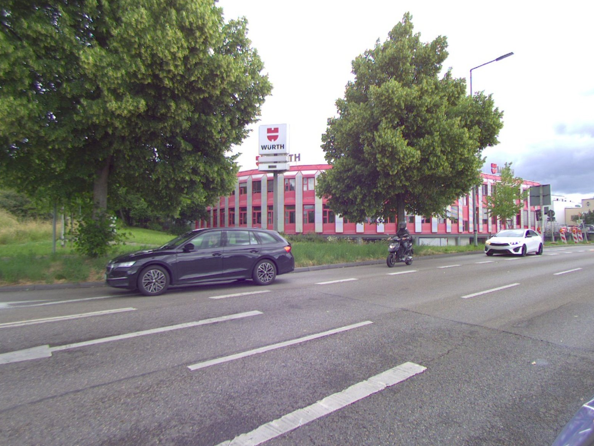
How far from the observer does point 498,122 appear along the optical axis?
1847 centimetres

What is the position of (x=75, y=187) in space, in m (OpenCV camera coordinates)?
(-6.94, -1.08, 11.74)

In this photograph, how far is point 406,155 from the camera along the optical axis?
15.7 metres

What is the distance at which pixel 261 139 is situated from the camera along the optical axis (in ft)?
89.1

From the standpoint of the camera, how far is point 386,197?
21129 mm

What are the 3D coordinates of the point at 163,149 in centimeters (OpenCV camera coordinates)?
(-407, -215, 1146)

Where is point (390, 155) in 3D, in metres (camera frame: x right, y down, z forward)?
(4.04, -2.78, 16.29)

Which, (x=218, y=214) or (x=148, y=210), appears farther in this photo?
(x=218, y=214)

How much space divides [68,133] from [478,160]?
65.8 ft

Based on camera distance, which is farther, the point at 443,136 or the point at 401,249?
the point at 443,136

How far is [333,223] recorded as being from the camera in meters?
39.5

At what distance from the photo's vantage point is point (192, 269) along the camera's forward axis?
28.1 ft

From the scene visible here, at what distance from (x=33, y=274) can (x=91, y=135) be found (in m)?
3.97

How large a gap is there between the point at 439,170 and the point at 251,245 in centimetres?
1079

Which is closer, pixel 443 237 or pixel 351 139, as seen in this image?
pixel 351 139

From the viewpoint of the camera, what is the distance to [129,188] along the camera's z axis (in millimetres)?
13059

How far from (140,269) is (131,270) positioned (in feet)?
0.84

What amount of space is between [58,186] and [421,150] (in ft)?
47.3

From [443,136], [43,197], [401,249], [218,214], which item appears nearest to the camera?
[43,197]

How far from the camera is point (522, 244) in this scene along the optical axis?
18.9 meters

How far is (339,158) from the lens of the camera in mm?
19200

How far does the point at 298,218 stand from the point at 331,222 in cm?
347

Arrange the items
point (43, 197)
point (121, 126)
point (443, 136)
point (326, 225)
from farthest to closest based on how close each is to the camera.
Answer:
point (326, 225) → point (443, 136) → point (43, 197) → point (121, 126)
